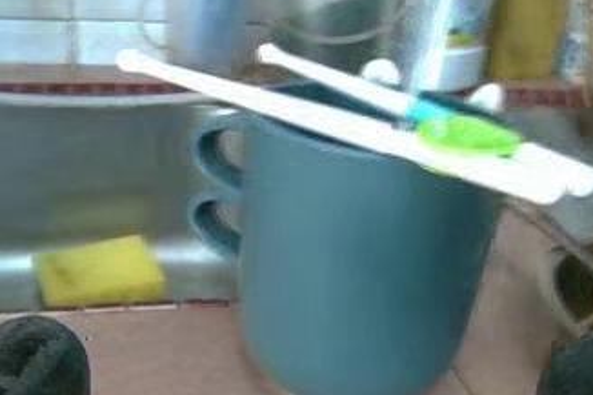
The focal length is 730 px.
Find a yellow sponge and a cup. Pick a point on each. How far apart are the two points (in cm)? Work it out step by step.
Yellow sponge: pixel (104, 273), depth ≈ 58.3 cm
Cup: pixel (359, 246), depth ≈ 20.8 cm
Gap in the image plane ≈ 15.5 cm
Depth gap = 58.3 - 20.8 = 37.5 cm
Distance = √(gap in the image plane² + depth gap²) = √(15.5² + 37.5²) = 40.6 cm
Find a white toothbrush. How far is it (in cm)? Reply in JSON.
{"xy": [537, 182], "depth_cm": 16.7}
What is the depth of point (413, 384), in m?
0.247
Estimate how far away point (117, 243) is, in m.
0.608
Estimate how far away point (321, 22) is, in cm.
54.9
